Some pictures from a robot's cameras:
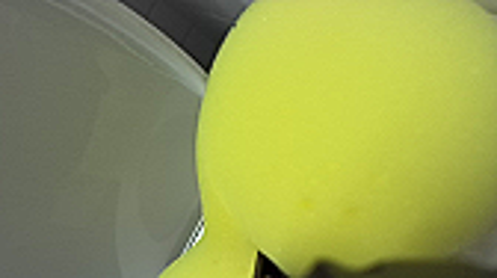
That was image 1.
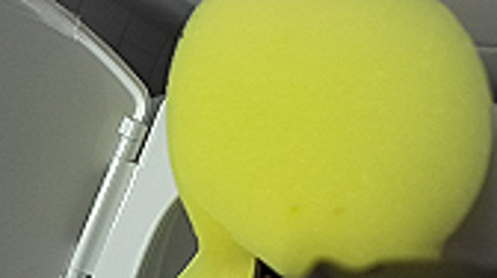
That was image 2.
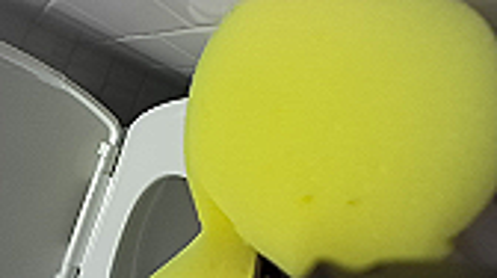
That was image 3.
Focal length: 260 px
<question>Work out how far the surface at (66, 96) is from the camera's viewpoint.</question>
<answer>35.1 centimeters.</answer>
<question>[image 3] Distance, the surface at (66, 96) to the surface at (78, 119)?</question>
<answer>3.5 centimeters.</answer>
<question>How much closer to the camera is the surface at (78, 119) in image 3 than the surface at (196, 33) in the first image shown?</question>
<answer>15.7 centimeters.</answer>
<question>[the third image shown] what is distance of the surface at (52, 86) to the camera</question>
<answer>33.9 centimeters.</answer>
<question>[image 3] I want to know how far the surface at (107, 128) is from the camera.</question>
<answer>38.0 centimeters.</answer>
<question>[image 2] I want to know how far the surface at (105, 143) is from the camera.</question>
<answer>29.0 centimeters.</answer>
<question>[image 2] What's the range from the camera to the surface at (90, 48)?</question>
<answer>25.5 centimeters.</answer>
